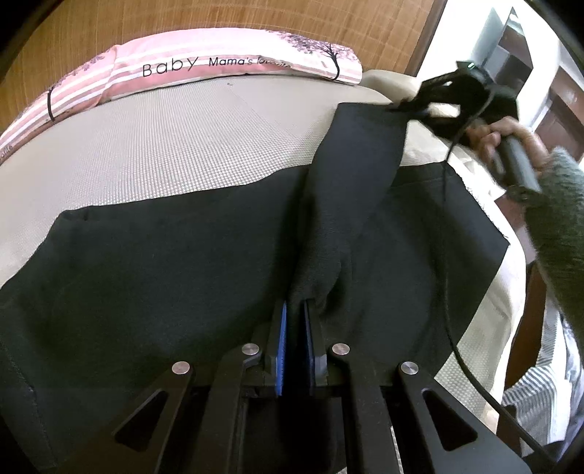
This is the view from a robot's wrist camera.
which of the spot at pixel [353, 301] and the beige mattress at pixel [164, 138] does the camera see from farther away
the beige mattress at pixel [164, 138]
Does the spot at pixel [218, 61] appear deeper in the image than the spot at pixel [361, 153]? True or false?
true
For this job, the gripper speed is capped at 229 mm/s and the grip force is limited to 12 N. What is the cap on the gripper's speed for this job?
The gripper's speed is capped at 229 mm/s.
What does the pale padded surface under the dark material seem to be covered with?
Woven fabric
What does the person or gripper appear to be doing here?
Handling or spreading dark fabric
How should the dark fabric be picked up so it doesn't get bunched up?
Grip it gently by an edge and lift slowly, keeping the rest spread flat.
